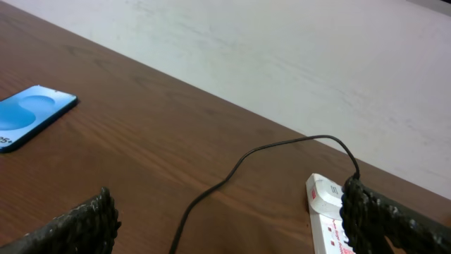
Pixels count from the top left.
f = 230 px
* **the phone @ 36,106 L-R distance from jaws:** left 286 mm
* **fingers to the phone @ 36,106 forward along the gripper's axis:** 252 mm
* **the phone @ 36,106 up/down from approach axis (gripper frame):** down 45 mm
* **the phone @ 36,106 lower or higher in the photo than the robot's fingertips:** higher
